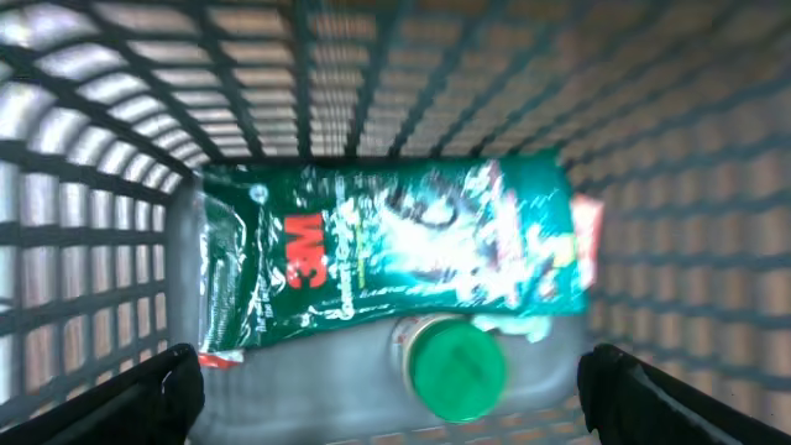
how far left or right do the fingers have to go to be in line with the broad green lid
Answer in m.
right by 0.041 m
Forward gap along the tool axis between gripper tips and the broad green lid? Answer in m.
0.129 m
